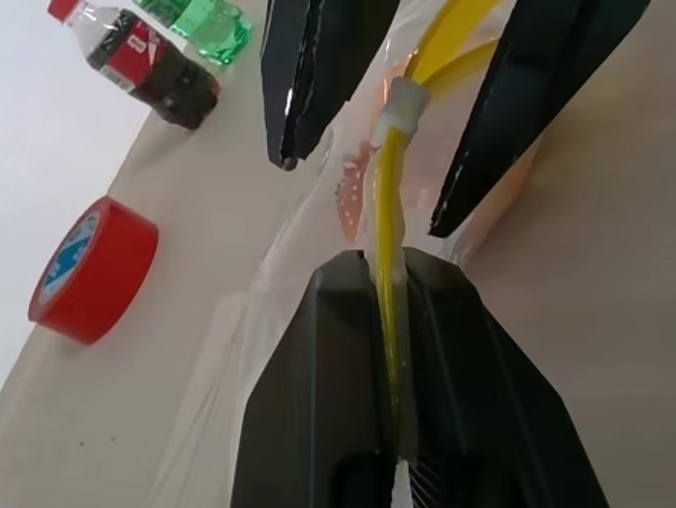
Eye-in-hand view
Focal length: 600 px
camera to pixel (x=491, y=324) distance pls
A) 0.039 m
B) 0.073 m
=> B) 0.073 m
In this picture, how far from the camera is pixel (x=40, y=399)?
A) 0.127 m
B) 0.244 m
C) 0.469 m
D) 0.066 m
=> C) 0.469 m
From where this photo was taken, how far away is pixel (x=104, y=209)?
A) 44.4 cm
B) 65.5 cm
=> A) 44.4 cm
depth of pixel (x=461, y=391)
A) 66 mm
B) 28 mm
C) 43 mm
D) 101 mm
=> A) 66 mm
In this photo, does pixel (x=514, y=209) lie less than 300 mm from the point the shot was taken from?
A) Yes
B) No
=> A) Yes
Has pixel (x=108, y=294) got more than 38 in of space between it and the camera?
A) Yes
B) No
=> B) No
